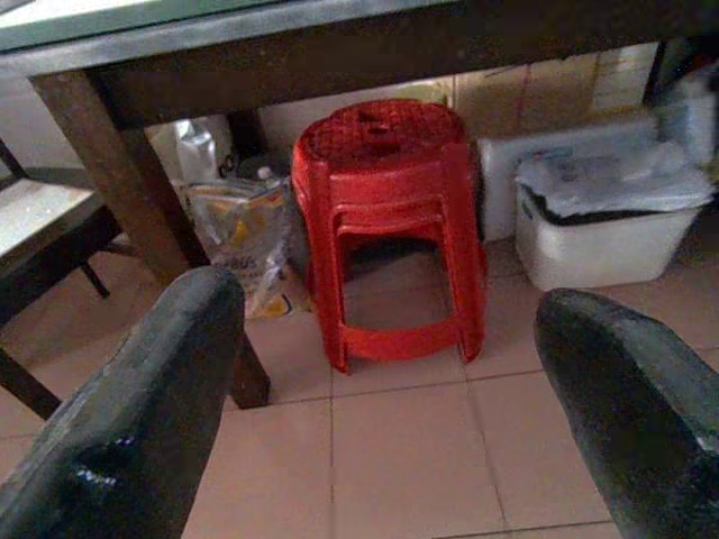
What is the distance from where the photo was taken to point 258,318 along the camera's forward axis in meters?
1.082

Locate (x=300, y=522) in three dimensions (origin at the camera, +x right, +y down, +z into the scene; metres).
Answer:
(-0.108, 0.425, 0.759)

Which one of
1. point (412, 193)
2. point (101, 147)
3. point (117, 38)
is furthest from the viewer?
point (412, 193)

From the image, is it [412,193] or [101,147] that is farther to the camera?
[412,193]

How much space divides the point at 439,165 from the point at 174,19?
1.282ft

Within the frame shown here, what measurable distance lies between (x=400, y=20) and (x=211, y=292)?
0.437 m

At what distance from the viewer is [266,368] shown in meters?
0.982

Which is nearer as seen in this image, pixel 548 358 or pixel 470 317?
pixel 548 358

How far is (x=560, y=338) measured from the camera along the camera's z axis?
93mm

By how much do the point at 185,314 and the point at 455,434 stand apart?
0.831 m

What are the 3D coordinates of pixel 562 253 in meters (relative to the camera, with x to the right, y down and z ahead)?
(0.399, -0.030, 0.928)

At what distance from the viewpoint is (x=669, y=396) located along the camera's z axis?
62 millimetres

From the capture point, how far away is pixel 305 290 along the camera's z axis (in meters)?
1.069

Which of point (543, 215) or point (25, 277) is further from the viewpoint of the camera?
point (543, 215)

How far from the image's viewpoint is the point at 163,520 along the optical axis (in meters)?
0.067

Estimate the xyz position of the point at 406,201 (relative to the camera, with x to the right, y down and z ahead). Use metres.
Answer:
(0.061, -0.099, 0.681)

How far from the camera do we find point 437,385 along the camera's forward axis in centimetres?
90.1

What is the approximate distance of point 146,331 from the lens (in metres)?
0.072

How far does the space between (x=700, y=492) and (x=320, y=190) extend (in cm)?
67.3

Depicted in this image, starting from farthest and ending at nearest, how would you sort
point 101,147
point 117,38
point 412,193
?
point 412,193 → point 101,147 → point 117,38

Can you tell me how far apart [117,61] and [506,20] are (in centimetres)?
37.6

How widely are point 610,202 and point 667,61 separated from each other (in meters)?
0.512

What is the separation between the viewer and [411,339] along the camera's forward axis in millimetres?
835
